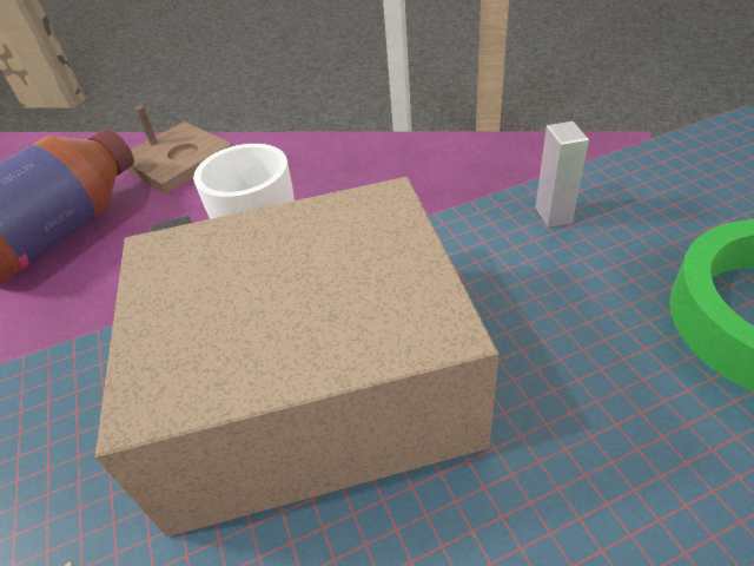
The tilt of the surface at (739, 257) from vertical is 0°.
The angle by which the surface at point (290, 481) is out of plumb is 0°.
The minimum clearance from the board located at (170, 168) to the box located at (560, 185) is 23 centimetres.
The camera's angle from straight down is 46°.
